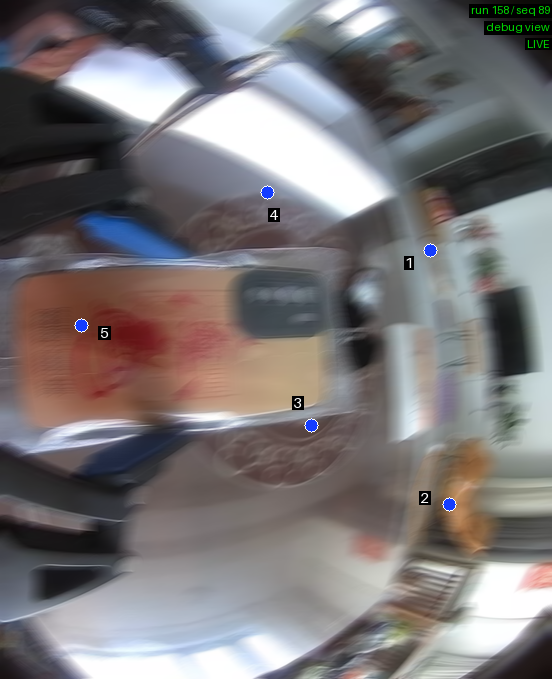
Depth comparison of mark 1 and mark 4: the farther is mark 1.
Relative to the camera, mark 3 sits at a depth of 29.2 centimetres.
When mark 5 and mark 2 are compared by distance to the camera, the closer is mark 5.
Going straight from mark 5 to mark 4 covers 30.8 centimetres.
